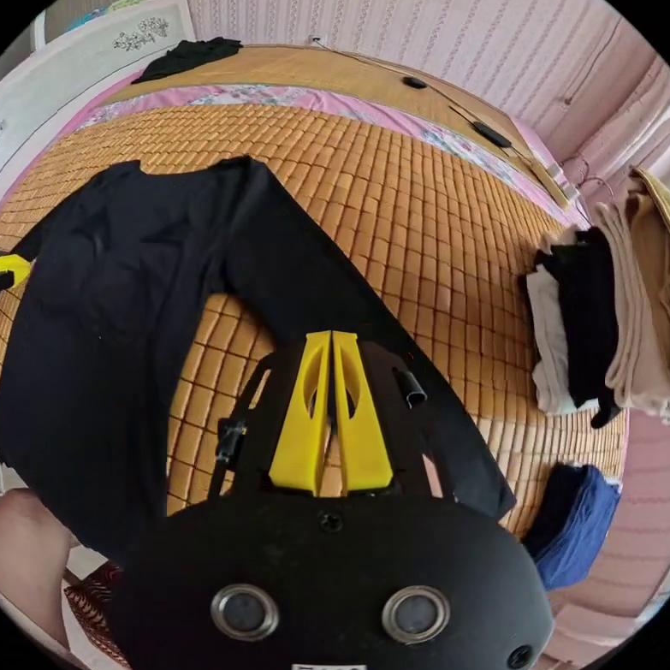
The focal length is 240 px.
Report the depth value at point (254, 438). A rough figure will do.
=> 67 mm
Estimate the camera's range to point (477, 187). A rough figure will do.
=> 404 mm
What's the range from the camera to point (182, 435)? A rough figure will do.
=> 206 mm
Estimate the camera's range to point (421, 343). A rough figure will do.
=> 278 mm
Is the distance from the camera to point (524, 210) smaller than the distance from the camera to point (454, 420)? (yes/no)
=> no
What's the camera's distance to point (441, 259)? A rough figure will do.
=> 322 mm
